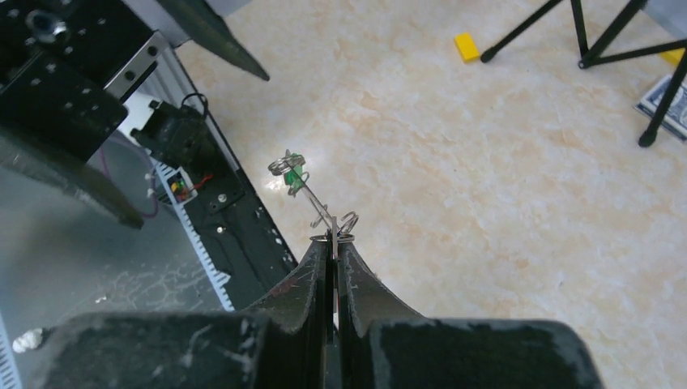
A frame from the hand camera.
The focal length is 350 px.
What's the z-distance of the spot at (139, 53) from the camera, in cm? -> about 20.4 centimeters
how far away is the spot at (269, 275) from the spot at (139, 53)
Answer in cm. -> about 39.5 centimeters
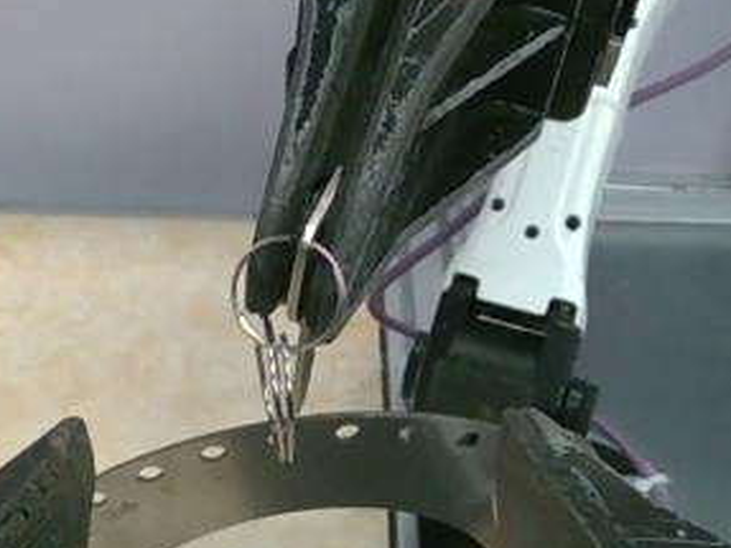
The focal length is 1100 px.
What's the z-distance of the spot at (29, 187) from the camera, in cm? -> about 84.3 centimeters
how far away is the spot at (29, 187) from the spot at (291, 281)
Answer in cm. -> about 72.5 centimeters
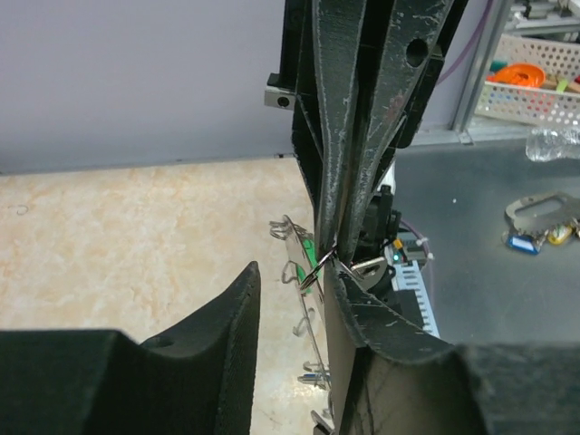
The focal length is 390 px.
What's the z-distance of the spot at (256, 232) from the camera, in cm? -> about 66.3 centimeters
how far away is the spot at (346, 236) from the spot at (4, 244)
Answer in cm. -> about 73.9 centimeters
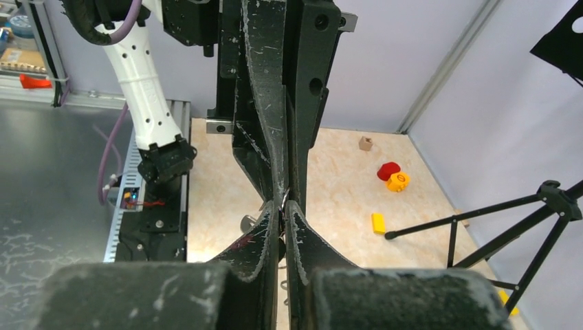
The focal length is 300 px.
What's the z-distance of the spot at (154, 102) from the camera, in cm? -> about 47.0 centimeters
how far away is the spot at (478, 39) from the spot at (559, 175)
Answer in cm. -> about 41.0 centimeters
